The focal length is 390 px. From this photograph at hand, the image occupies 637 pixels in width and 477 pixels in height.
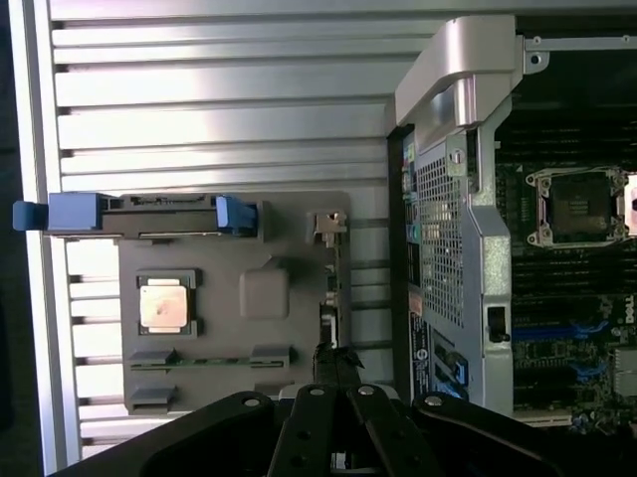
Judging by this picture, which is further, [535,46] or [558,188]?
[558,188]

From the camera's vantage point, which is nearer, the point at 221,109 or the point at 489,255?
the point at 489,255

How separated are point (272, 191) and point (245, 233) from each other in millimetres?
77

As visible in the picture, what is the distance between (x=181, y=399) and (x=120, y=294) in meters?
0.12

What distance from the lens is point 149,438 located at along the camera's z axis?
84 mm

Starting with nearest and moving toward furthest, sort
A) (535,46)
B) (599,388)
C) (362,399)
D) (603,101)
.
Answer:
(362,399)
(535,46)
(603,101)
(599,388)

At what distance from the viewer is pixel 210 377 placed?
0.37m

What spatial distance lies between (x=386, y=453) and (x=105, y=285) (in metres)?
0.37

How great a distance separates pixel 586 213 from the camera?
36.6 cm

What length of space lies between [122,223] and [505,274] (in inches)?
8.44

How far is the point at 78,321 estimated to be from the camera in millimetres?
374

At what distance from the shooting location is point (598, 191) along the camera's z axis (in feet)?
1.20

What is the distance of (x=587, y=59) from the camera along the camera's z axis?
23.1 centimetres

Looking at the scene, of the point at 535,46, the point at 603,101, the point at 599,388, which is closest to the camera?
the point at 535,46

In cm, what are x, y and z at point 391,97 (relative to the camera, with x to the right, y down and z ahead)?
(6.4, -12.7, 34.0)

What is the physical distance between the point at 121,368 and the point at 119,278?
8.8 cm

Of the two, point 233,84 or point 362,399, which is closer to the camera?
point 362,399

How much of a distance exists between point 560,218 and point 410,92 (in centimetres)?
20.1

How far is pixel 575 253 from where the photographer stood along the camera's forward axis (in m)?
0.37

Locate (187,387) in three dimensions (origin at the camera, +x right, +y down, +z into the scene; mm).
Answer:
(-124, 137, 371)

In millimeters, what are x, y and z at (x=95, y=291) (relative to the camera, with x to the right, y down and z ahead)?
(-214, 47, 373)

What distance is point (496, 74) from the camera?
21.3 cm

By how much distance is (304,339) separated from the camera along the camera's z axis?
0.38m
